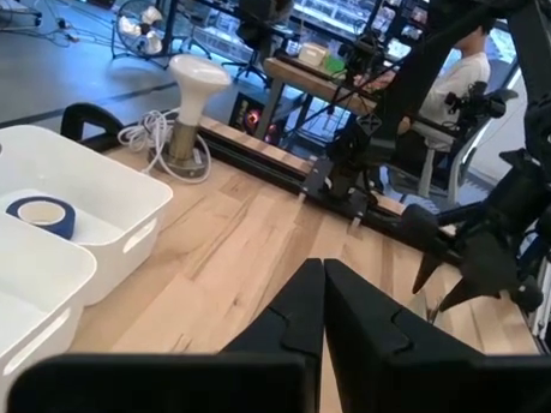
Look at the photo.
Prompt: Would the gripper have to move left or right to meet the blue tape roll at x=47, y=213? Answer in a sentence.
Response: From the hand's current position, the blue tape roll at x=47, y=213 is to the left.

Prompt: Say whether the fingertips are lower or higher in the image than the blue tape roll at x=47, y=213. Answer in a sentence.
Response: The fingertips are lower in the image.

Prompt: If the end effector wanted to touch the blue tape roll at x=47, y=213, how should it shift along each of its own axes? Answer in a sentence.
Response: Move the gripper 262 mm left, 88 mm down and 279 mm forward.

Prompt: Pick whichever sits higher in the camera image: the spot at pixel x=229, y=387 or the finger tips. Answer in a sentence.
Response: In the camera image, the finger tips appear higher than the spot at pixel x=229, y=387.

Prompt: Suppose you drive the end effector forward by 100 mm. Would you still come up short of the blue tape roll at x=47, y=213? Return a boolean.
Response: True

